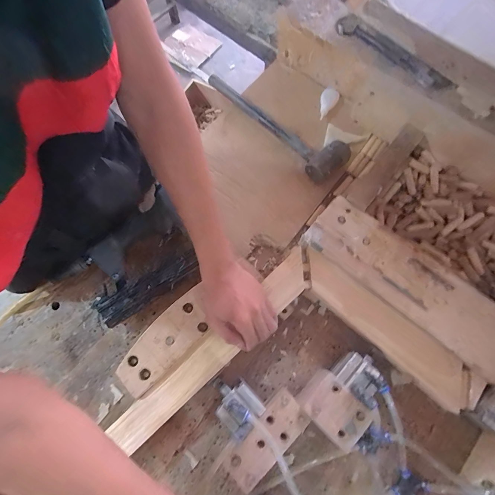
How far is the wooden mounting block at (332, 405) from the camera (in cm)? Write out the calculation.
Edge pixels: (304, 386), (362, 435)
True size ≈ 10.1 cm
Size in the image = √((362 − 304)² + (435 − 386)²) = 76 px
Focal length ≈ 290 px
Distance from the camera = focal length × true size ÷ size in the image = 290 × 10.1 ÷ 76 = 38.5 cm
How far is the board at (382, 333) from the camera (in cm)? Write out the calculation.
Edge pixels: (308, 257), (469, 398)
True size ≈ 32.0 cm
Size in the image = √((469 − 308)² + (398 − 257)²) = 214 px
Distance from the camera = focal length × true size ÷ size in the image = 290 × 32.0 ÷ 214 = 43.4 cm
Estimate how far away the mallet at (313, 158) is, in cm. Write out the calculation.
Edge pixels: (208, 84), (350, 158)
True size ≈ 31.4 cm
Size in the image = √((350 − 208)² + (158 − 84)²) = 160 px
Distance from the camera = focal length × true size ÷ size in the image = 290 × 31.4 ÷ 160 = 56.9 cm
